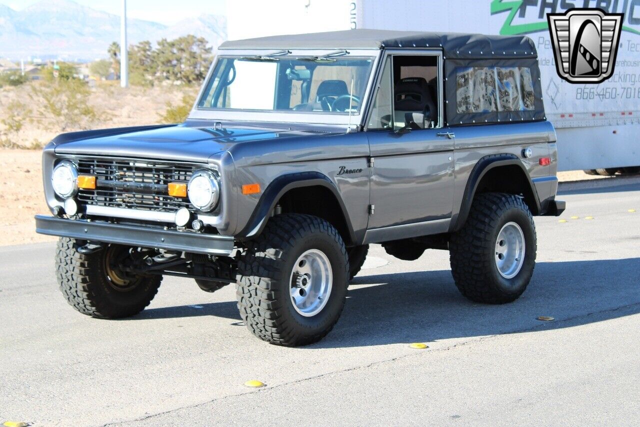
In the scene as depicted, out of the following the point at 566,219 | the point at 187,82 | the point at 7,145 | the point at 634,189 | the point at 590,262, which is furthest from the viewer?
the point at 187,82

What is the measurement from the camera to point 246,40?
7496mm

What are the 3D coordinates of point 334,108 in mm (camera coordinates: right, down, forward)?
(103, -757, 6648)

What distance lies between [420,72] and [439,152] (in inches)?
27.6

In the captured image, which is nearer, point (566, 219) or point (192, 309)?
point (192, 309)

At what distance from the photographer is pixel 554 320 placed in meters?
6.80

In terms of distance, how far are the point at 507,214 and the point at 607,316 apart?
1.09 metres

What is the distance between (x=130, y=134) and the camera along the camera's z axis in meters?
6.30

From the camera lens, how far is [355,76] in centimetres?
664

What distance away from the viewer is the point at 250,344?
20.0 feet

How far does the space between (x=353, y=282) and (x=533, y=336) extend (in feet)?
7.54

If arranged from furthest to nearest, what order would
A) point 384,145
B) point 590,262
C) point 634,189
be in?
point 634,189, point 590,262, point 384,145

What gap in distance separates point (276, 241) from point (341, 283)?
657 millimetres

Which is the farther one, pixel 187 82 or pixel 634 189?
pixel 187 82

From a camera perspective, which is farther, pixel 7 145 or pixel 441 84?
pixel 7 145

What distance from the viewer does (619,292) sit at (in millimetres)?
7828

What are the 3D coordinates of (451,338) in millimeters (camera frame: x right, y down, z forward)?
(903, 857, 6289)

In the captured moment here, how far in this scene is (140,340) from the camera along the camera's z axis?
6.20m

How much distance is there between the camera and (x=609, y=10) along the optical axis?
62.8ft

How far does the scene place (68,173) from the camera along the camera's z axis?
611 cm

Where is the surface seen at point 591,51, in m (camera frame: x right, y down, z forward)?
(5.64, -3.36, 19.08)

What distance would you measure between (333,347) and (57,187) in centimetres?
213

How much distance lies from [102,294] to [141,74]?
195ft
